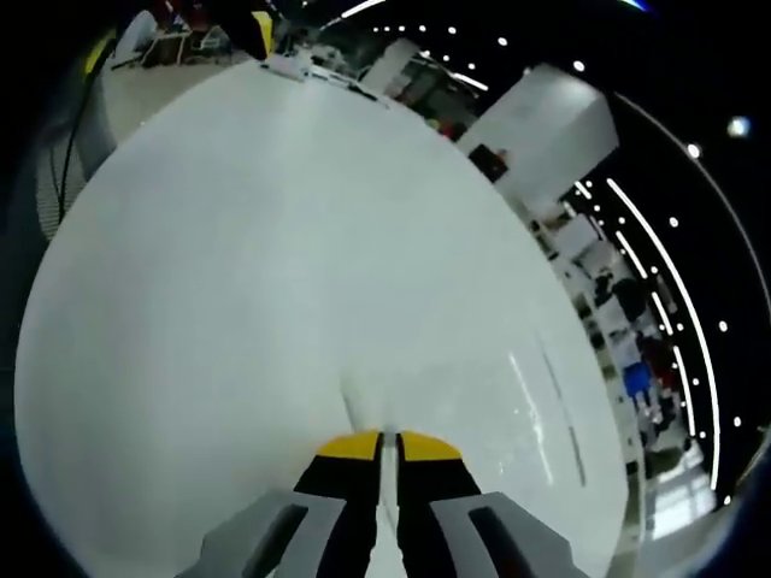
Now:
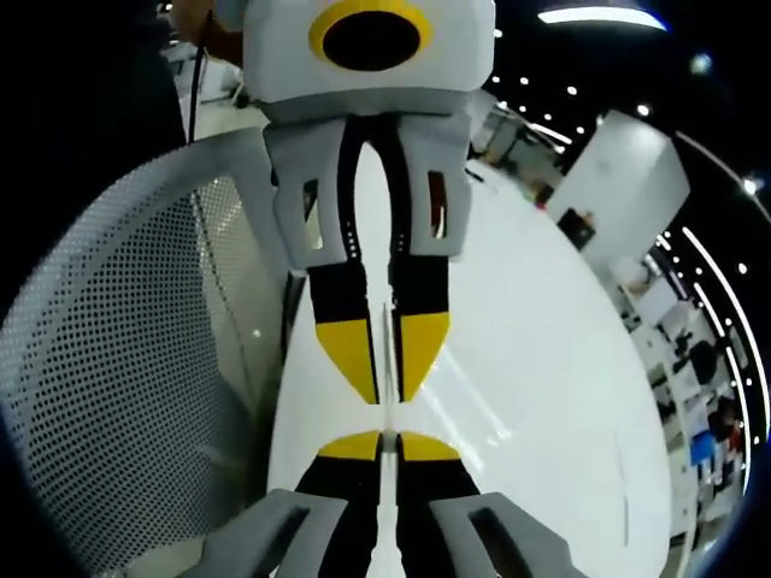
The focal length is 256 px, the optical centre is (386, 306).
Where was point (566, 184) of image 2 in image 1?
[479, 124]
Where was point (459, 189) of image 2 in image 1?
moved
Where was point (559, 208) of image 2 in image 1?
[470, 144]
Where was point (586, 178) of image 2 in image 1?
[500, 121]
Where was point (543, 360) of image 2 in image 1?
[414, 232]
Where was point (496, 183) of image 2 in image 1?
[396, 108]
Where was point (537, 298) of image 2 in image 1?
[415, 181]
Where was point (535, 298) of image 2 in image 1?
[411, 180]
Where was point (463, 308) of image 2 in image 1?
[288, 163]
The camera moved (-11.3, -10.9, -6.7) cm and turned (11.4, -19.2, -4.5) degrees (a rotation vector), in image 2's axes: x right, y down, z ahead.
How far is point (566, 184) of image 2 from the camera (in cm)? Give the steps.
Match in image 1: (479, 124)
Lens distortion: too large to triangulate
Depth by eye ≈ 196.8 cm
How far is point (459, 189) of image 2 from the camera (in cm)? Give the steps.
Match in image 1: it moved, so can't triangulate
Depth by eye ≈ 8.9 cm
